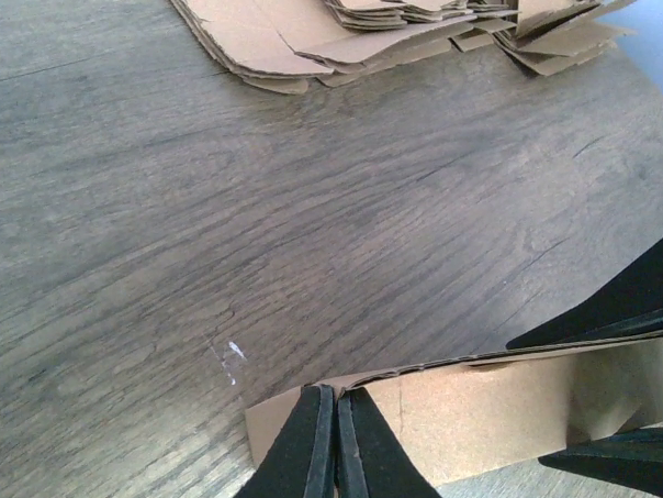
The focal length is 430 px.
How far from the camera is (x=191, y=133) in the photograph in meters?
0.29

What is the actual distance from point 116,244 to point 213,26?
185mm

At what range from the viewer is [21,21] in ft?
0.93

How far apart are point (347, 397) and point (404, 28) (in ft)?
1.21

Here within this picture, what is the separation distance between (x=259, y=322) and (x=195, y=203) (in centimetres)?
8.5

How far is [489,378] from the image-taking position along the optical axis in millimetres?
121

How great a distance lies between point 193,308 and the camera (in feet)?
0.79

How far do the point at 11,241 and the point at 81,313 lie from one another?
55 millimetres

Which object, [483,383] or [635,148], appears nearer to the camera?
[483,383]

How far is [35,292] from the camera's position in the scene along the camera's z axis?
21.7 centimetres

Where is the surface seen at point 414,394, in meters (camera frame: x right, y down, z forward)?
(0.022, 0.038, 0.113)

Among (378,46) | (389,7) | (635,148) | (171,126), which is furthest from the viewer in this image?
(635,148)

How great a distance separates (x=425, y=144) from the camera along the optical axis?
357 mm

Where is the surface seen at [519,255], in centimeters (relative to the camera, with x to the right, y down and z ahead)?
(14.9, 0.5, 33.8)

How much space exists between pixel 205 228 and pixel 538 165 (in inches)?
12.00

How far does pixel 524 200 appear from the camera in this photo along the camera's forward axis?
367 mm

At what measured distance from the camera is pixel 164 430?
0.688ft

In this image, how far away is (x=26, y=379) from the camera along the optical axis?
20.1 centimetres

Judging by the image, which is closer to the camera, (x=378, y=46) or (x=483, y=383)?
(x=483, y=383)

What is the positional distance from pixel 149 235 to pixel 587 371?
0.736 feet

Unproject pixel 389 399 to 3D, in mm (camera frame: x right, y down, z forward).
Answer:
(15, 39, 112)

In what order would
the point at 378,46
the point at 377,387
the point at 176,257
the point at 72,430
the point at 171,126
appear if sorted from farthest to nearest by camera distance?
the point at 378,46
the point at 171,126
the point at 176,257
the point at 72,430
the point at 377,387

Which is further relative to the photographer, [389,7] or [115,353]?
[389,7]
